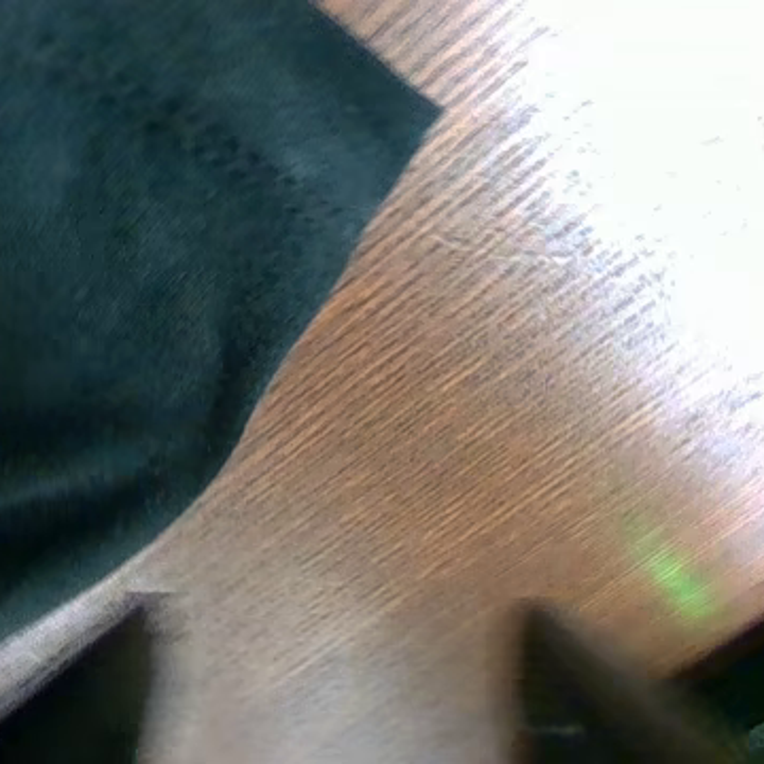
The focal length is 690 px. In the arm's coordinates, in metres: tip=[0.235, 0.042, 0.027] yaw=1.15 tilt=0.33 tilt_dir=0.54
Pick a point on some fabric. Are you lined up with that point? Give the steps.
Fabric: pixel (24, 200)
Where the gripper would land: (278, 452)
Error right in the image ≈ -0.032 m
Error up in the image ≈ 0.051 m
Image right, in the arm's axes = (cos(yaw), sin(yaw)) = (cos(1.15), sin(1.15)) = (0.408, 0.913)
Image up, in the arm's axes = (-sin(yaw), cos(yaw)) = (-0.913, 0.408)
Move = error right * image right + error up * image up = -0.032 * (0.408, 0.913) + 0.051 * (-0.913, 0.408) = (-0.060, -0.008) m
Target = tip + move = (0.235, 0.042) + (-0.060, -0.008) = (0.175, 0.034) m
Length of the move = sqrt((-0.060)^2 + (-0.008)^2) = 0.061 m
Lined up (within 0.02 m)? 0.061 >= 0.02, so no
